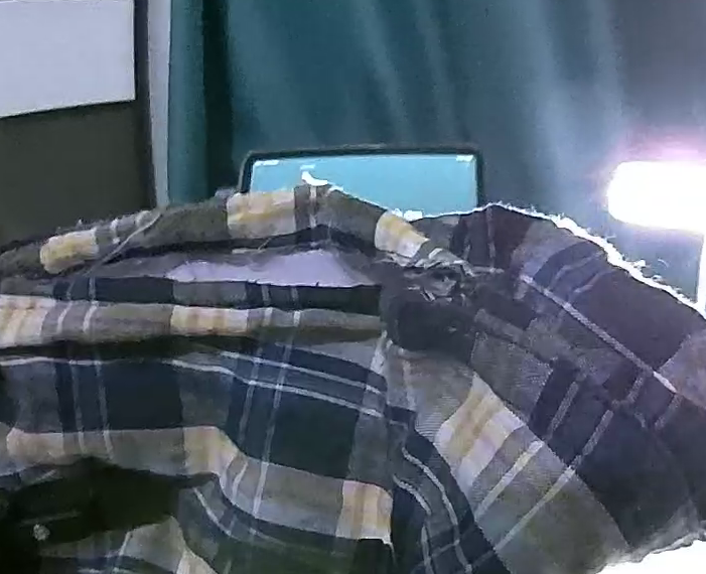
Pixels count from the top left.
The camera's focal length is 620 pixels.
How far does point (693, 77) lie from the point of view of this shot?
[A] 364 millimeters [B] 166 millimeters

[A]

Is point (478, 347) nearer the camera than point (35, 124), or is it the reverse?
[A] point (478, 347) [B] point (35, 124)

[A]

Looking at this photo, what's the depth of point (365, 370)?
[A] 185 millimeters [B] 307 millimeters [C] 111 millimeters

[C]

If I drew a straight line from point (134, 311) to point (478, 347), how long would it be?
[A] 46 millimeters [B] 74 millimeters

[B]

